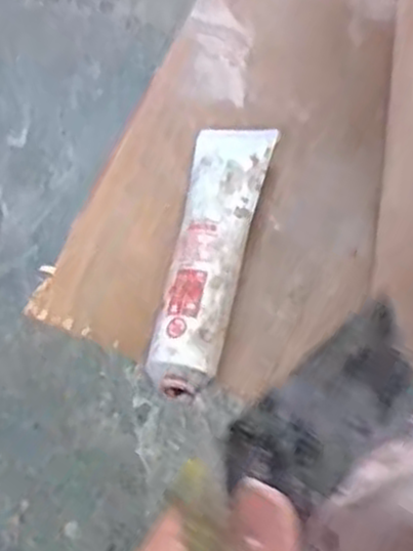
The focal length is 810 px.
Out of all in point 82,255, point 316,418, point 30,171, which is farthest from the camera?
point 30,171

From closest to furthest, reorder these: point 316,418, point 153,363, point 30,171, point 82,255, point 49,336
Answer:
point 316,418
point 153,363
point 82,255
point 49,336
point 30,171

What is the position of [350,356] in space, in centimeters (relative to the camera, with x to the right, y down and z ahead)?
(4.3, 2.4, 23.9)

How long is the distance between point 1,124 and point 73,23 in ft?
0.831

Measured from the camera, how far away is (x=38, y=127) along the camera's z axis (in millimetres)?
1377

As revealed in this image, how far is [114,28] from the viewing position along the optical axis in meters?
1.488

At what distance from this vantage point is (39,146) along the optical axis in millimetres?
1376

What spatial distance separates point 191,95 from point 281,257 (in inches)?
4.84

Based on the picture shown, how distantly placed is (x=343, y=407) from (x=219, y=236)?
0.206 m

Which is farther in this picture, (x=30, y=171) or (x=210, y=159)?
(x=30, y=171)

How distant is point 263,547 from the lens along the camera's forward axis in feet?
0.761

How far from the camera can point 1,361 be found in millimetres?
1240

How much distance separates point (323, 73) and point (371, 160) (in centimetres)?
6.9

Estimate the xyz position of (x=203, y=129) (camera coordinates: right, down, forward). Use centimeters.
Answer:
(-0.2, -8.9, 49.0)

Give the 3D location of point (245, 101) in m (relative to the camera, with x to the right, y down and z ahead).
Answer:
(0.025, -0.110, 0.504)

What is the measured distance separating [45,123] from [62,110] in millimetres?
37

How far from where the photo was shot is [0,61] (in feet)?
4.662

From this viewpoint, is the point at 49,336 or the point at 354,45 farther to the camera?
the point at 49,336

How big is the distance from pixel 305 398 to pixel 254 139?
25.4 centimetres

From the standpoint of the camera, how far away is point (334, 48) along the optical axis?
1.657ft

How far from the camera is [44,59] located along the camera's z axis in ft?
4.725

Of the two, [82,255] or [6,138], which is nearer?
[82,255]

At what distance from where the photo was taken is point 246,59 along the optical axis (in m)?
0.515
